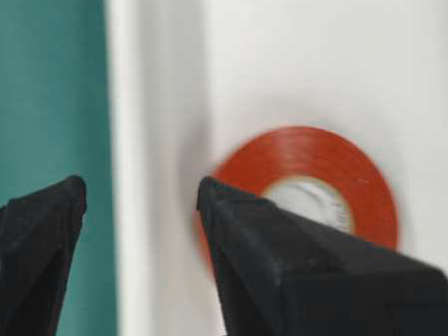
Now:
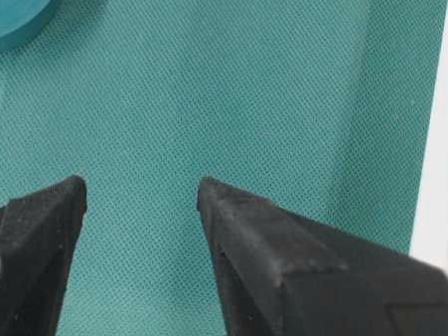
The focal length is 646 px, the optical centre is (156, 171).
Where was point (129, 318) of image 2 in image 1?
out of view
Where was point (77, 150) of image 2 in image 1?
out of view
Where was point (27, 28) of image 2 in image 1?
out of view
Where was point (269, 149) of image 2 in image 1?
hidden
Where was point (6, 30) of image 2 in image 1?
out of view
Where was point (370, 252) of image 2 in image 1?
on the gripper
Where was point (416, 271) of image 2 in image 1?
on the gripper
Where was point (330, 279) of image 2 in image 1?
on the gripper
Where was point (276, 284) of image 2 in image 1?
on the gripper
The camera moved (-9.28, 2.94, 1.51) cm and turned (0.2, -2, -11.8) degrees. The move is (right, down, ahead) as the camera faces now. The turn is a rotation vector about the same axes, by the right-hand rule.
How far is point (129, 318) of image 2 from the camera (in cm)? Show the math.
In image 1: out of view, so can't triangulate
Depth by eye ≈ 22.1 cm
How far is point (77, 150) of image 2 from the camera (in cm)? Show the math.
In image 1: out of view, so can't triangulate
Depth by eye ≈ 22.4 cm
